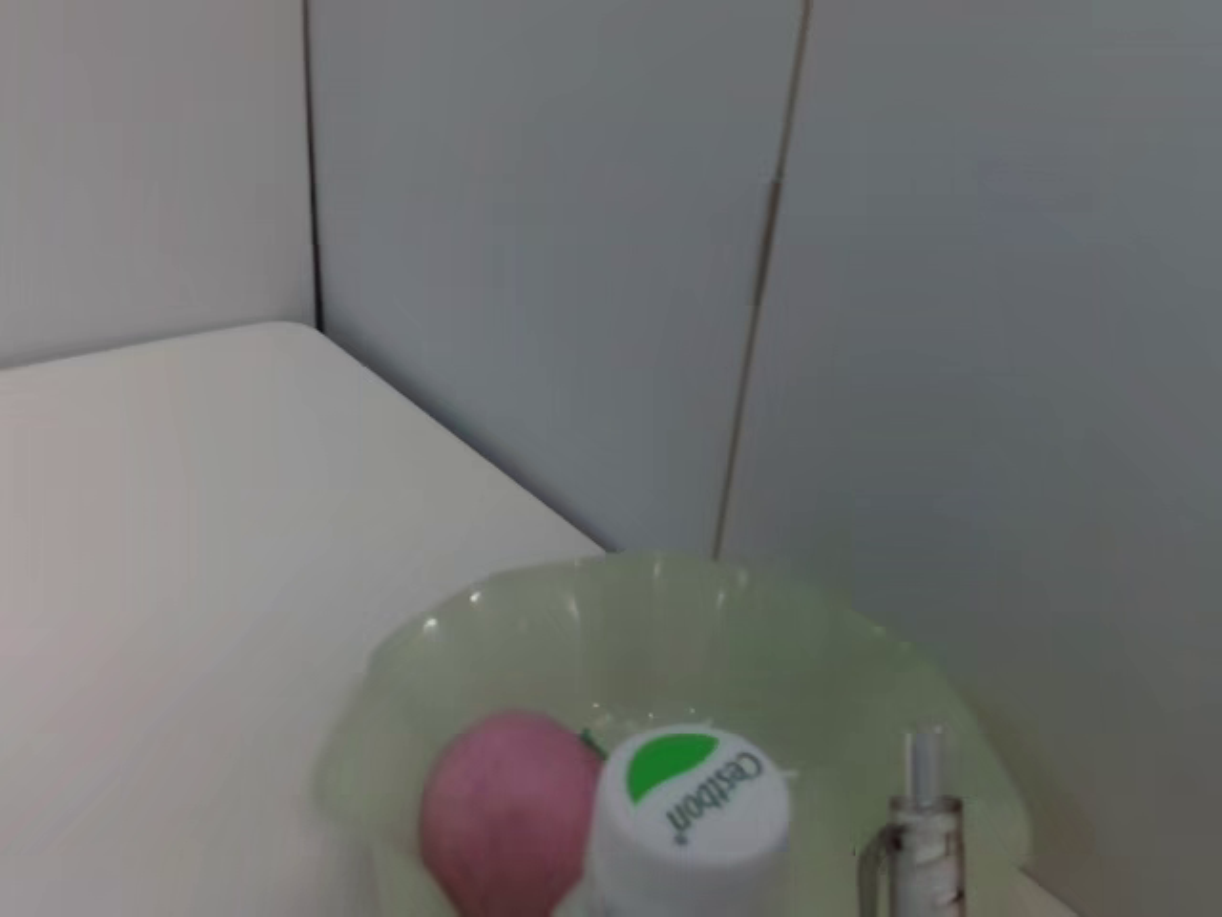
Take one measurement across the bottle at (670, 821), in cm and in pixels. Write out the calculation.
Real size ≈ 3.1 cm
Endpoints: (592, 821), (789, 821)
Size in the image = 789 − 592 = 197 px
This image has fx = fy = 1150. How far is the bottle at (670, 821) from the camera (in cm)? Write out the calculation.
Distance = focal length × real size / size in the image = 1150 × 3.1 / 197 = 18.1 cm
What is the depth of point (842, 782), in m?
0.414
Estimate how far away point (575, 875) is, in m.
0.334
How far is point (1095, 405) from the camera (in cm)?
34.1
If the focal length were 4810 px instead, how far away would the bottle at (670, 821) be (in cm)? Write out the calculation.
Distance = focal length × real size / size in the image = 4810 × 3.1 / 197 = 75.7 cm
